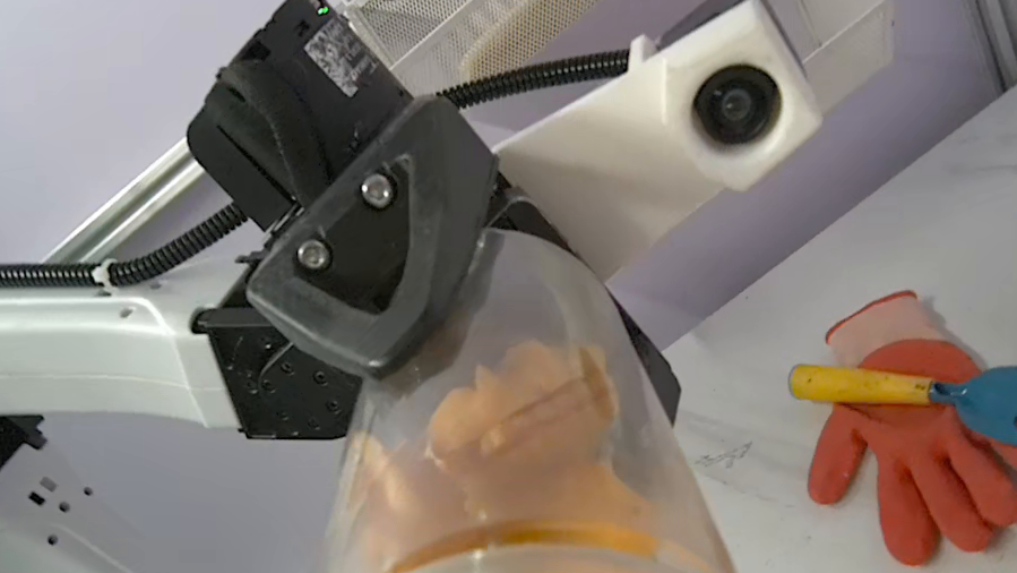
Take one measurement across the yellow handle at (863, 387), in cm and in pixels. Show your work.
Actual span ~ 9.4 cm
Edges: (789, 381), (930, 393)
Span in pixels = sqrt((930 - 789)**2 + (393 - 381)**2) = 142 px
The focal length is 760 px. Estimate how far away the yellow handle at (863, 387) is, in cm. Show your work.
Distance from the camera = focal length * actual span / span in pixels = 760 * 9.4 / 142 = 50.3 cm
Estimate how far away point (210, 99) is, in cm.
25.4
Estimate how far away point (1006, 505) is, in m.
0.41
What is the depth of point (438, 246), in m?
0.15
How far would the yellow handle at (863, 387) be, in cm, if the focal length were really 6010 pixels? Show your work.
Distance from the camera = focal length * actual span / span in pixels = 6010 * 9.4 / 142 = 397.8 cm
